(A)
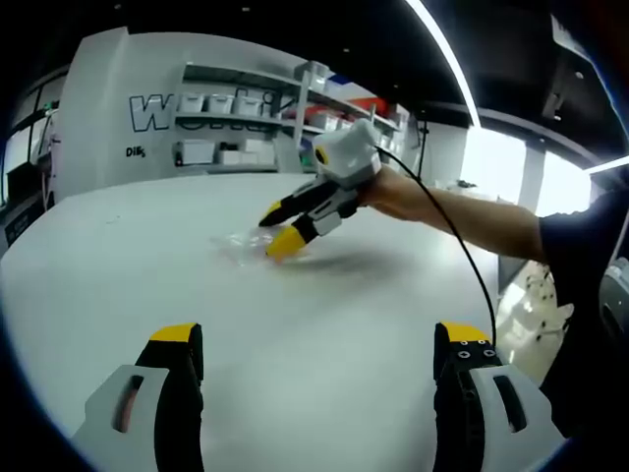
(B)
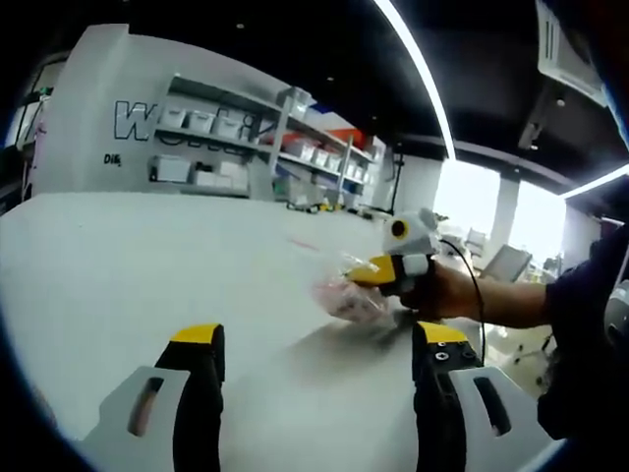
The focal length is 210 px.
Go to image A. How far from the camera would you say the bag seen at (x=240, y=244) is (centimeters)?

30.2

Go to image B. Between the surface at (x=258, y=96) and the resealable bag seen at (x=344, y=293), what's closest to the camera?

resealable bag seen at (x=344, y=293)

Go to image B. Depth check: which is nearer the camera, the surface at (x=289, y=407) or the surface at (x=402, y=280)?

surface at (x=289, y=407)

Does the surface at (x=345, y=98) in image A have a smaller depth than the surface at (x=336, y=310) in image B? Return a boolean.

false

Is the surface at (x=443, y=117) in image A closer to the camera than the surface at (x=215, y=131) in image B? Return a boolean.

false

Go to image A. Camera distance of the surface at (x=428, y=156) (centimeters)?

458.6

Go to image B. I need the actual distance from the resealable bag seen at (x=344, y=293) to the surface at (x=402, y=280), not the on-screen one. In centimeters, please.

7.7

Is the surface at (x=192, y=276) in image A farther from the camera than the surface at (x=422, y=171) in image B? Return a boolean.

false

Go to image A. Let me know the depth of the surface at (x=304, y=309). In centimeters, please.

19.7

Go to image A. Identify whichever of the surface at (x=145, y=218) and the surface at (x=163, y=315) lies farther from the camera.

surface at (x=145, y=218)

